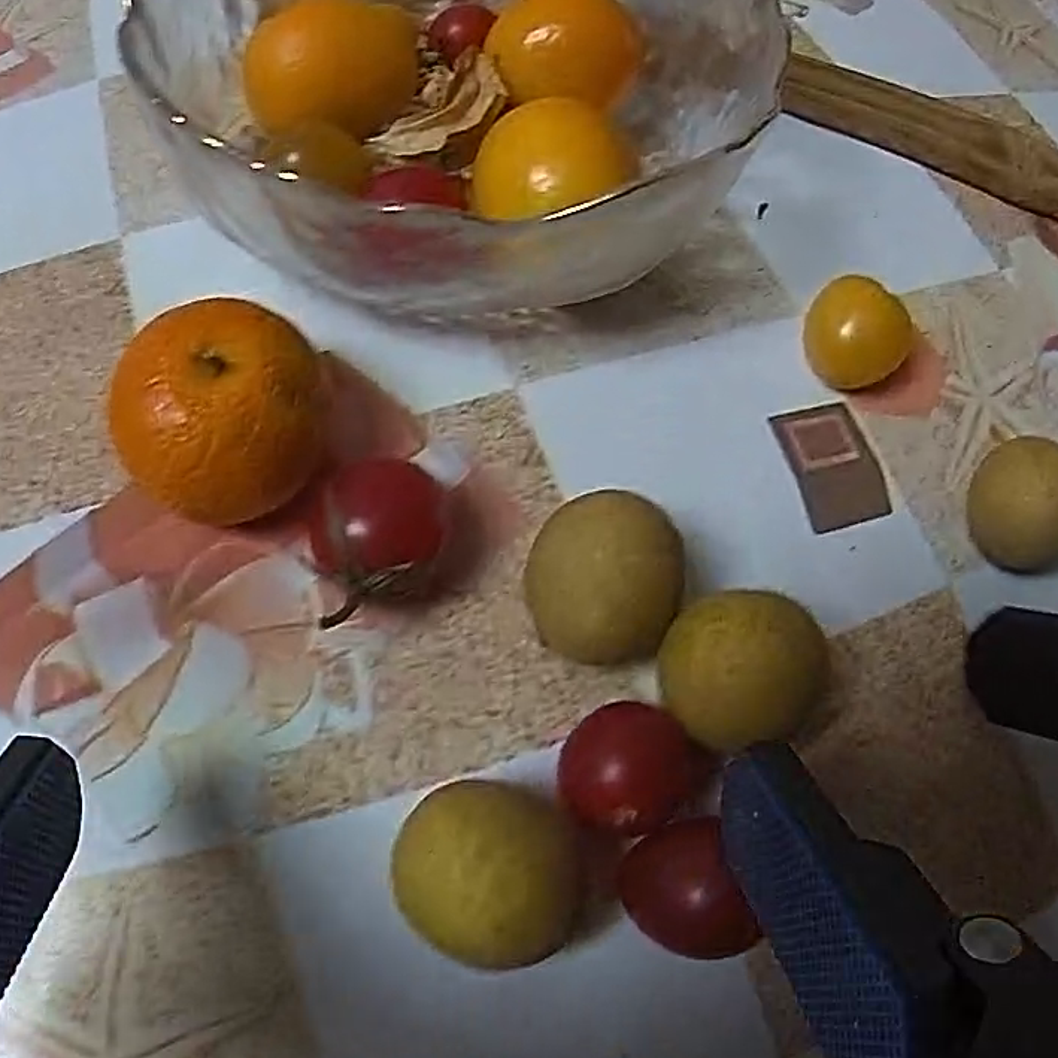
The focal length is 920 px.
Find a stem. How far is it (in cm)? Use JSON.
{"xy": [345, 612], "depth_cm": 15.1}
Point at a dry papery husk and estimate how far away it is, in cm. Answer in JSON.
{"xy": [442, 103], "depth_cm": 17.2}
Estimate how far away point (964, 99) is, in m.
0.218
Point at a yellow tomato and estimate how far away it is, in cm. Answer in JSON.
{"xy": [855, 330], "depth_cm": 15.8}
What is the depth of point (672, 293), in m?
0.181
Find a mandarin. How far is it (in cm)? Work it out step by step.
Pixel: (218, 412)
Endpoints: (104, 405), (332, 417)
Size in pixels = √((332 − 104)² + (417 − 405)²) = 228 px
Physical size ≈ 3.7 cm
Distance from the camera = focal length × physical size ÷ size in pixels = 920 × 3.7 ÷ 228 = 14.9 cm
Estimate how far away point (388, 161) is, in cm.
17.4
